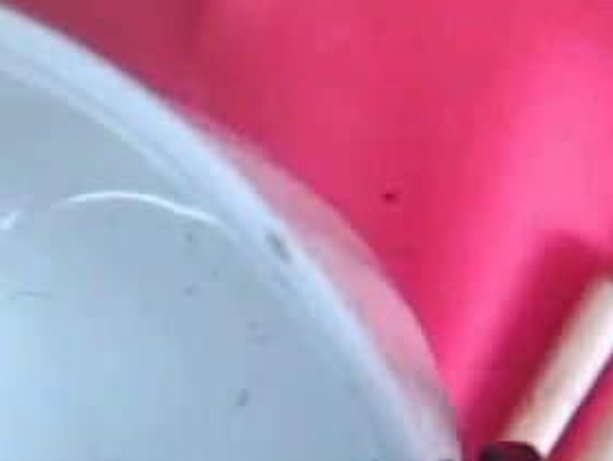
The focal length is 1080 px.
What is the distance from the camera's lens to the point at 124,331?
0.15 meters

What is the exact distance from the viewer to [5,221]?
0.15 metres

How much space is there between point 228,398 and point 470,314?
3.4 cm

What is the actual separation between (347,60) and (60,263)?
1.86 inches

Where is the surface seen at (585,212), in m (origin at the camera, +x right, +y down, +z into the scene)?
(0.036, -0.002, 0.136)

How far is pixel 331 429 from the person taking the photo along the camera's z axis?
0.14 meters

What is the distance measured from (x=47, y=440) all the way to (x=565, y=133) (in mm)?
82

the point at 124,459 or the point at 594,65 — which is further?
the point at 124,459

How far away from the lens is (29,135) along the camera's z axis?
14.1 centimetres

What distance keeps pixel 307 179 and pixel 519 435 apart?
0.147 feet

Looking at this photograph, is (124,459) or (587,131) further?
(124,459)

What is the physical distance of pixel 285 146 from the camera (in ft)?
0.49

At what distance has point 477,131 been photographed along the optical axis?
0.14 metres

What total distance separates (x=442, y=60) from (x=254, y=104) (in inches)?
1.06

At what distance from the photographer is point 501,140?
0.14 m

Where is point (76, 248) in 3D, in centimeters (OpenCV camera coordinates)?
(-3.0, 0.2, 15.1)

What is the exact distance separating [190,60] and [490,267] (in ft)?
0.16

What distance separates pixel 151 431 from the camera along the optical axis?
15.3 cm

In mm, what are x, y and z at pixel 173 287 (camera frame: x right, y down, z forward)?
(-17, 8, 148)

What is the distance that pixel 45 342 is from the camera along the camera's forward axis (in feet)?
0.51
